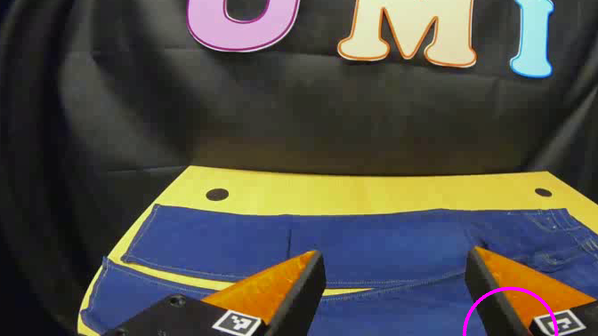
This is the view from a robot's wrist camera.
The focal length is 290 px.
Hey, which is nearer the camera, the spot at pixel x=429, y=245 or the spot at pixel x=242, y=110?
spot at pixel x=429, y=245

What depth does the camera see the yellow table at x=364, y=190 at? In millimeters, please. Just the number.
653

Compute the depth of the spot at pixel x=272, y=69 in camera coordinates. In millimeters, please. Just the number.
611

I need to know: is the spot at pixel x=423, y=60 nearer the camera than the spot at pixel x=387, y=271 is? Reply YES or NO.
NO

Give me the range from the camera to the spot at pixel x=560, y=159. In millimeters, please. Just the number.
602

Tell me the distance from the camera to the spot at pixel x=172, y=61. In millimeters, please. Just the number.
626

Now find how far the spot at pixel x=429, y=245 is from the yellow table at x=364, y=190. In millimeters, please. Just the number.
246

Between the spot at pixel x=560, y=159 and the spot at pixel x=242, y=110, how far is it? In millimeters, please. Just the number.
943

